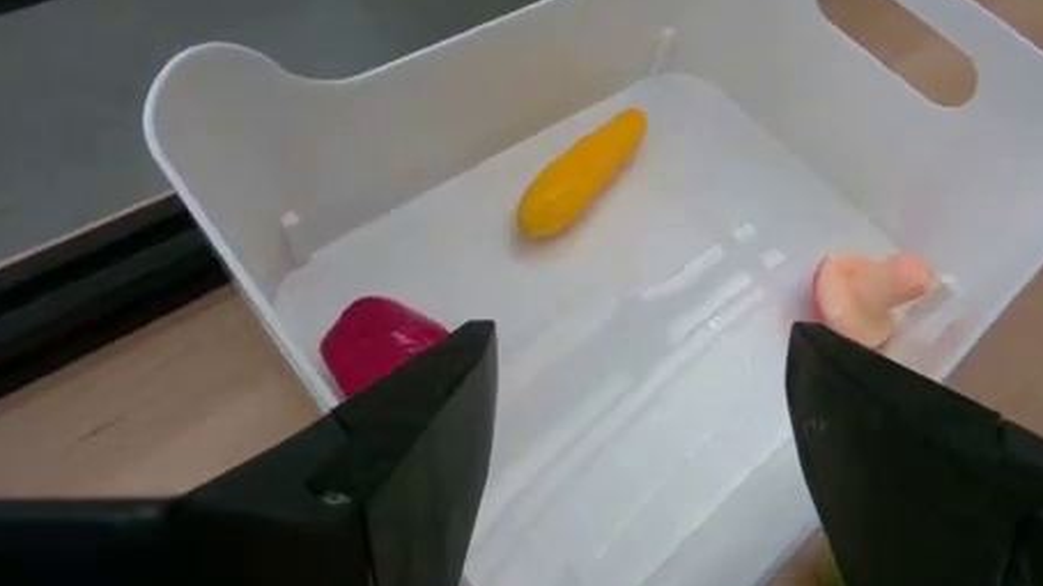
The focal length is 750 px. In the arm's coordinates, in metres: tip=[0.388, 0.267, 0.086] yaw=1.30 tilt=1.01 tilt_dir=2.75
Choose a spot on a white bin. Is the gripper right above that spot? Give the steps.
White bin: at (989, 106)
Where the gripper would land: (557, 530)
Offset right in the picture ≈ 0.114 m
Offset up in the picture ≈ 0.103 m
Picture right, in the arm's axes = (cos(yaw), sin(yaw)) = (cos(1.30), sin(1.30)) = (0.267, 0.964)
Picture up, in the arm's axes = (-sin(yaw), cos(yaw)) = (-0.964, 0.267)
Move = offset right · picture right + offset up · picture up = 0.114 · (0.267, 0.964) + 0.103 · (-0.964, 0.267) = (-0.069, 0.137) m
Goal = tip + move = (0.388, 0.267) + (-0.069, 0.137) = (0.319, 0.404) m
Distance to move = √((-0.069)² + 0.137²) = 0.153 m
Lined up (within 0.02 m)? 0.153 ≥ 0.02, so no
